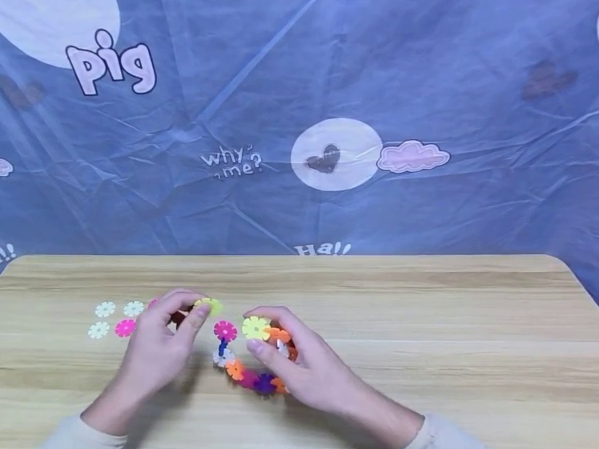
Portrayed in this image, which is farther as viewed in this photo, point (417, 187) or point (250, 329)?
point (417, 187)

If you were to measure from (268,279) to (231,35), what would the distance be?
414 millimetres

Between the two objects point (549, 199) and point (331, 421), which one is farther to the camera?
point (549, 199)

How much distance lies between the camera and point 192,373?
50.4 cm

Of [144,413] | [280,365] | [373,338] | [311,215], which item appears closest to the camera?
[280,365]

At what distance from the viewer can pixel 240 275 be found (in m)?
0.650

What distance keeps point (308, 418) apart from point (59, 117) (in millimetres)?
536

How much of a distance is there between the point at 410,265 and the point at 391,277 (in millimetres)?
43

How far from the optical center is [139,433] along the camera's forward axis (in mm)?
438

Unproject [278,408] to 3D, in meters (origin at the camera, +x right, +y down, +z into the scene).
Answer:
(-0.027, 0.266, 0.478)

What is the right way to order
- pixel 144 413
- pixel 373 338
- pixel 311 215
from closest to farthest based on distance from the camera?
1. pixel 144 413
2. pixel 373 338
3. pixel 311 215

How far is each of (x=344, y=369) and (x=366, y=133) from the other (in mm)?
331

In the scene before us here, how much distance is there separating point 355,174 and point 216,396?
39.8 cm

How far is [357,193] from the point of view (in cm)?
59.1

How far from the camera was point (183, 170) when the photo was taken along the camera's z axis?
541 mm

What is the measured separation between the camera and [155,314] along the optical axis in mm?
379

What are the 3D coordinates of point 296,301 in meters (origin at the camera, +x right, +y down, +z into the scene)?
(-0.006, 0.141, 0.612)

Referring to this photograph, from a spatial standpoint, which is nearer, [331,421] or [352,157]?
[331,421]

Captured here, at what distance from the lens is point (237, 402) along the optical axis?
478mm

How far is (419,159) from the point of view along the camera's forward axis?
544 millimetres

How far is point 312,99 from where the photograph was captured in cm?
47.6

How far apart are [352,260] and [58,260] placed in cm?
54.5

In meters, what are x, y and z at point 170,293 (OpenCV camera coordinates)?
(-0.147, 0.088, 0.410)
